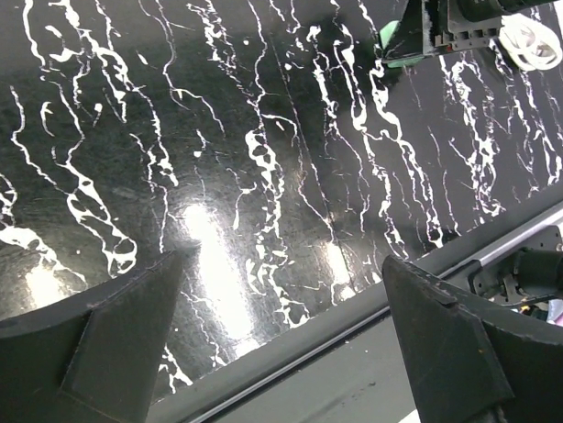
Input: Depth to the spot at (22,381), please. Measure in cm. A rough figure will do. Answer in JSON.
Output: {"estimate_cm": 6}
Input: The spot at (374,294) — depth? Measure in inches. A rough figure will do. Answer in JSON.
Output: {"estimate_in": 16}
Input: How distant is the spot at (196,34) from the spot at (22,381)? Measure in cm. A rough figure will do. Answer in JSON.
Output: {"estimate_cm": 35}
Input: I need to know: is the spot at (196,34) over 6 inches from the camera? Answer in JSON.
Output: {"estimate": true}
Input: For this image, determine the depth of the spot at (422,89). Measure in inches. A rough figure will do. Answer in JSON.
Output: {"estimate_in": 18}
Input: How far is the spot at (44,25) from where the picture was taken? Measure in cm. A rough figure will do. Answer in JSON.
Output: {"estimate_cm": 29}
